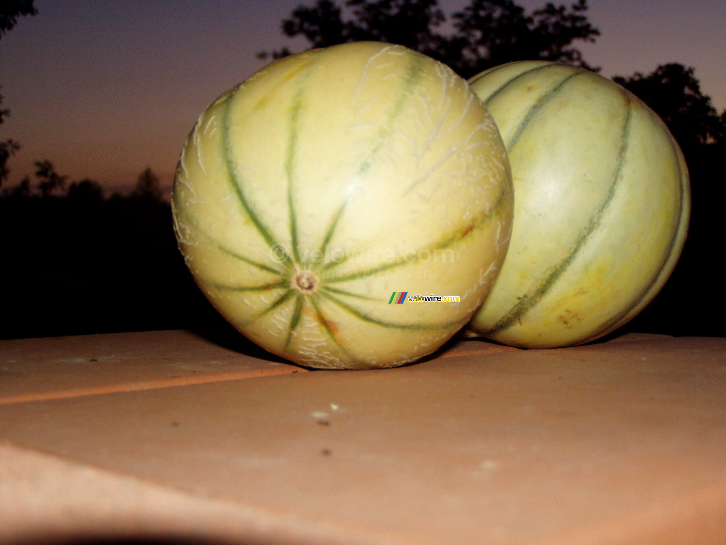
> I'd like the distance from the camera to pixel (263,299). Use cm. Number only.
39.1
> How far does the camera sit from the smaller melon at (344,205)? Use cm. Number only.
37.2
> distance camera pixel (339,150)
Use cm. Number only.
37.6
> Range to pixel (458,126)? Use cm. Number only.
39.6
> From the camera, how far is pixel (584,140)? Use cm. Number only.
44.9
